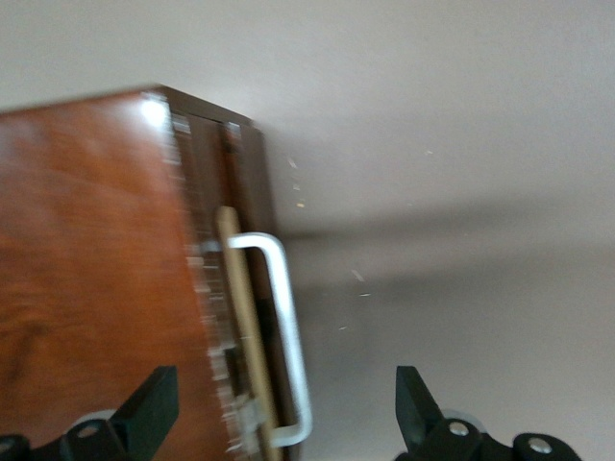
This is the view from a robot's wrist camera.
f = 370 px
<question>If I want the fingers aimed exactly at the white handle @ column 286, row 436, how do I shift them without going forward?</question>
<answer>0.3 inches to the left / 4.0 inches down</answer>
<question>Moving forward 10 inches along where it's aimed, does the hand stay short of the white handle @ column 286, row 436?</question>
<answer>Nope</answer>
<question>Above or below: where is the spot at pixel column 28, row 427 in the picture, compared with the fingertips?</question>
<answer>Below</answer>
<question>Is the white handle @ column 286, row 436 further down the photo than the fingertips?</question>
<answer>Yep</answer>
